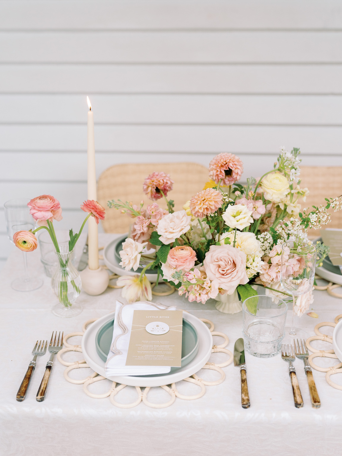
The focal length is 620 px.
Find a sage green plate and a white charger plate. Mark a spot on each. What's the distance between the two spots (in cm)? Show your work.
Sage green plate: at (186, 343), depth ≈ 134.6 cm
White charger plate: at (148, 380), depth ≈ 122.6 cm
Offset across the image ≈ 9.3 cm
Depth offset = 134.6 − 122.6 = 12.0 cm
Straight-line distance = √(offset across the image² + depth offset²) = √(9.3² + 12.0²) = 15.2 cm
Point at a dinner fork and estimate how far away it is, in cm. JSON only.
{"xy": [308, 371], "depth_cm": 127.2}
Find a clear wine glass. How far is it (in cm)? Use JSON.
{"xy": [297, 277], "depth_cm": 136.9}
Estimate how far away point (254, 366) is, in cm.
130.1
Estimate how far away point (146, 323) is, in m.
1.375
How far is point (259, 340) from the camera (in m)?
1.336
